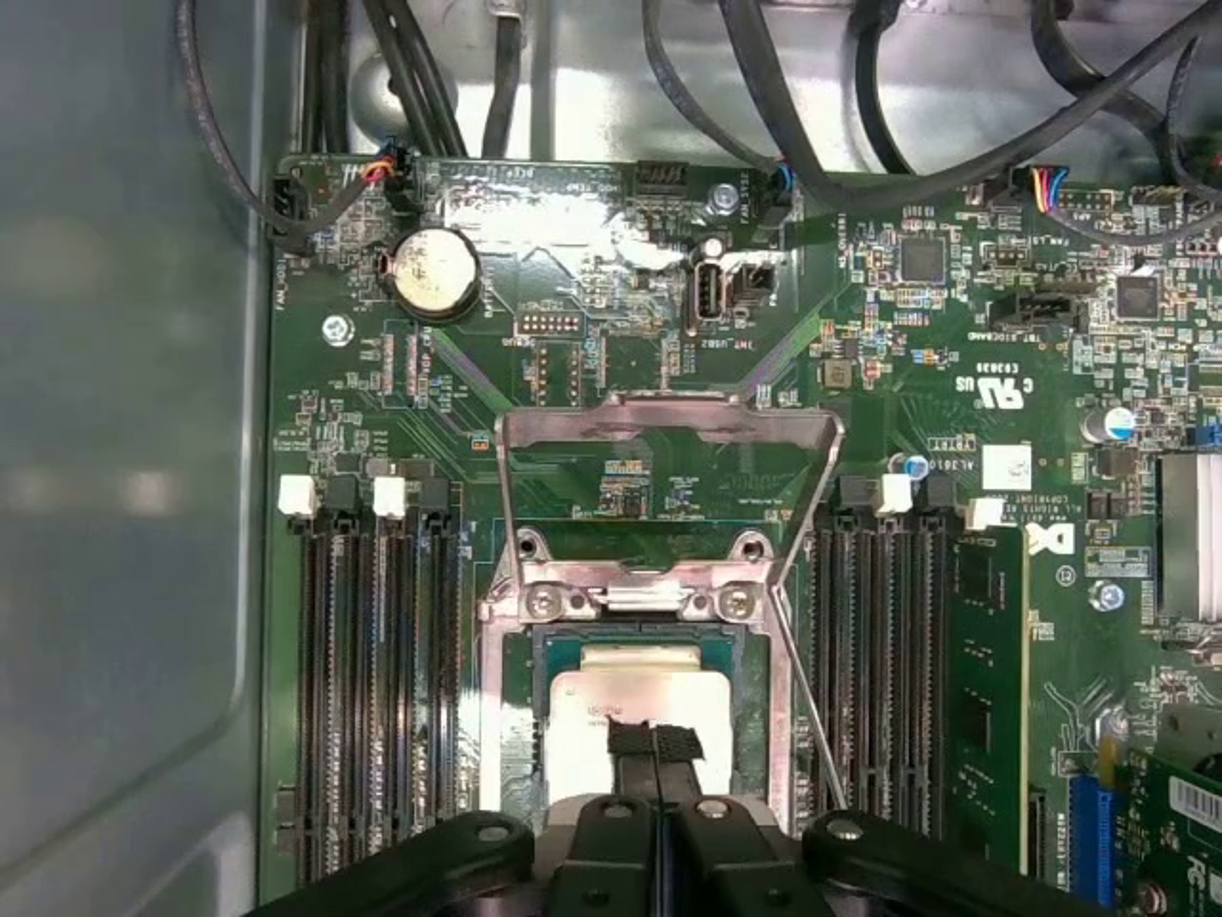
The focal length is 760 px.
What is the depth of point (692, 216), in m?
0.193
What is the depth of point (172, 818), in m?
0.148
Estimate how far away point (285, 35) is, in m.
0.194
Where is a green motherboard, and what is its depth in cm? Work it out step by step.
Position in the image: (961, 572)
Opposite edges: (268, 528), (1162, 534)
Apparent size = sqrt((1162 - 268)^2 + (534 - 528)^2) = 894 px
True size ≈ 22.9 cm
Distance from the camera = focal length * true size / apparent size = 760 * 22.9 / 894 = 19.5 cm
